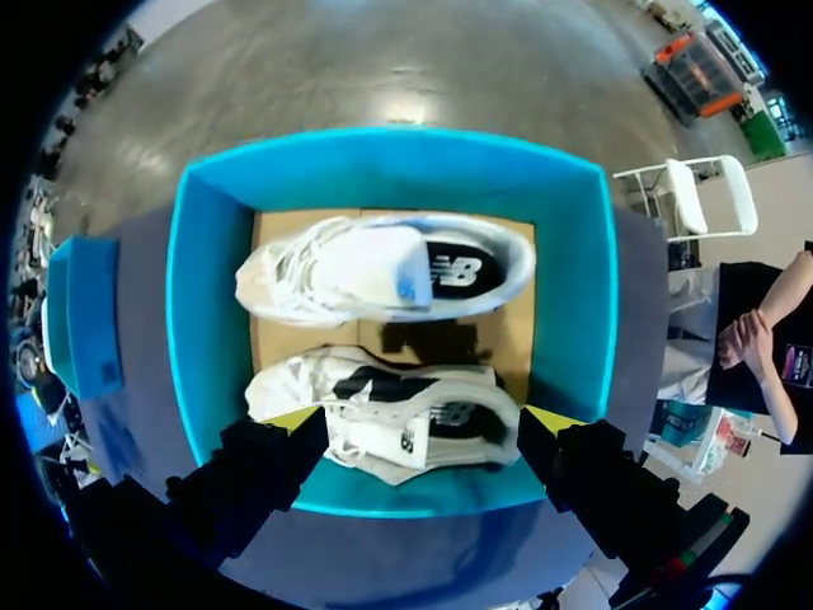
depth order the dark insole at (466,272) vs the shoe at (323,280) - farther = the dark insole
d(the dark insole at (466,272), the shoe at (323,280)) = 135 mm
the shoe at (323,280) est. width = 79 mm
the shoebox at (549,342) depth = 278 mm
